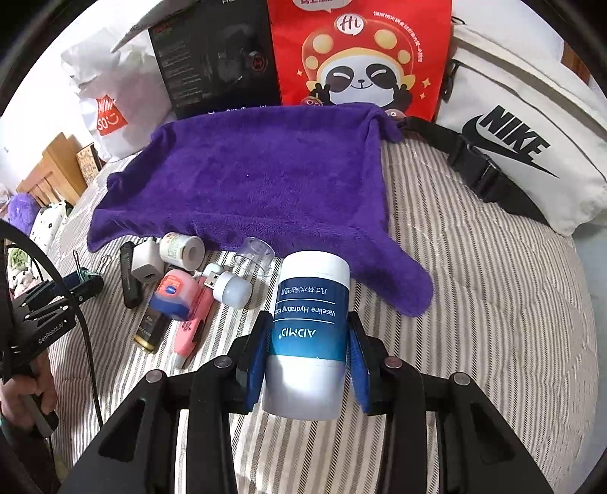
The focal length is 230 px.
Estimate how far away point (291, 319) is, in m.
0.100
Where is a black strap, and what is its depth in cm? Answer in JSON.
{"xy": [479, 172], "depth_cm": 19.6}
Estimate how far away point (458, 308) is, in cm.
15.1
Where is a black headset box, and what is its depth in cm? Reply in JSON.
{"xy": [205, 74], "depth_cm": 25.8}
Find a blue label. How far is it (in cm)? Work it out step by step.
Pixel: (310, 312)
Endpoints: (307, 357), (314, 277)
Size in pixels = sqrt((314 - 307)**2 + (357 - 277)**2) = 80 px
Actual size ~ 3.6 cm
Distance from the camera = focal length * actual size / size in pixels = 230 * 3.6 / 80 = 10.3 cm
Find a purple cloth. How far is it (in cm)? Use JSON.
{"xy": [291, 177], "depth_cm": 23.1}
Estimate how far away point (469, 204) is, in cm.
20.6
